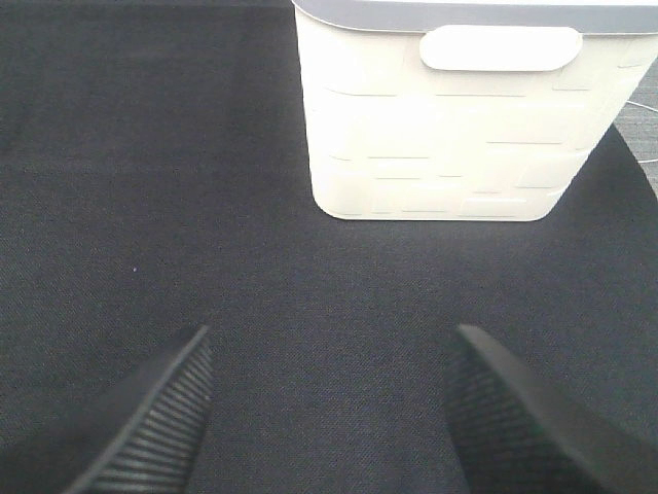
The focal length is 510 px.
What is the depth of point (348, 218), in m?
0.448
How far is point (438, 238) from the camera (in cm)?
43.9
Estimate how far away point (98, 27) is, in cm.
62.6
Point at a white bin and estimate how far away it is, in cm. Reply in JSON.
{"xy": [462, 134], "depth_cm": 36.4}
